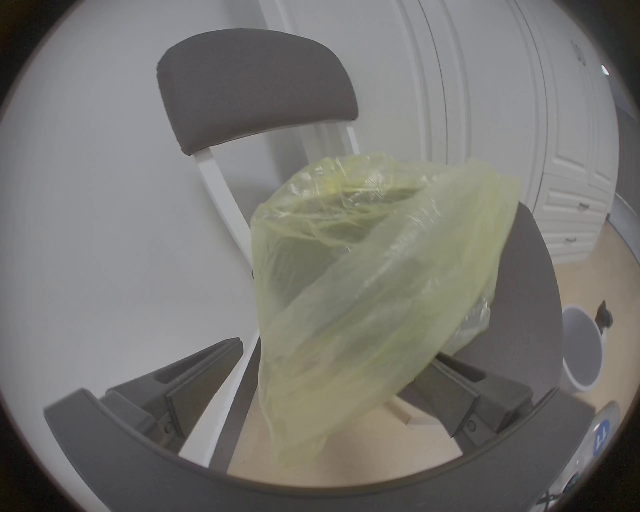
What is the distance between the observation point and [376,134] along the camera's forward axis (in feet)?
1.250

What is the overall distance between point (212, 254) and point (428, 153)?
0.633 metres

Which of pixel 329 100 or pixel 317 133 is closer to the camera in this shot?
pixel 329 100

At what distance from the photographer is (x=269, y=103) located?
0.638ft

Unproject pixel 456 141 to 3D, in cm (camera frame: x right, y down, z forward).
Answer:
(36.7, -30.8, 33.2)

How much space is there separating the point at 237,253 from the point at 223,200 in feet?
0.965

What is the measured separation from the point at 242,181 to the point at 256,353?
54.9 cm

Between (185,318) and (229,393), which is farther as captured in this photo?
(229,393)

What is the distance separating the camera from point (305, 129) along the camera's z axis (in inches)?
16.18

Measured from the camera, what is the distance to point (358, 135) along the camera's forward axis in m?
0.392

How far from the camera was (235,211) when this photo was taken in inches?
9.21

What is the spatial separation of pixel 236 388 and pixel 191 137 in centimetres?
59.3

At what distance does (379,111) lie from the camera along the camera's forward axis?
1.121 feet

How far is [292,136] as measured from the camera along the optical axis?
0.705 meters

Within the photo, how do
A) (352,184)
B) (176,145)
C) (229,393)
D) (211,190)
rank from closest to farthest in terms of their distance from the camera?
(211,190)
(352,184)
(176,145)
(229,393)

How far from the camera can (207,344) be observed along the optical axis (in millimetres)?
352

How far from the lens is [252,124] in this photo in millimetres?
197

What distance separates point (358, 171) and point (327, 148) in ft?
0.835

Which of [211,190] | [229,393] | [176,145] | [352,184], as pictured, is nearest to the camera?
[211,190]

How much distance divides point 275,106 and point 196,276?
38.2 centimetres

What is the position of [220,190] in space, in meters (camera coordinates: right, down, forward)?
(-0.140, -0.092, 0.213)

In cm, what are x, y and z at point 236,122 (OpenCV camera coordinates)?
(-11.1, -17.6, 17.8)

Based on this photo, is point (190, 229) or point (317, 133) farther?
point (317, 133)
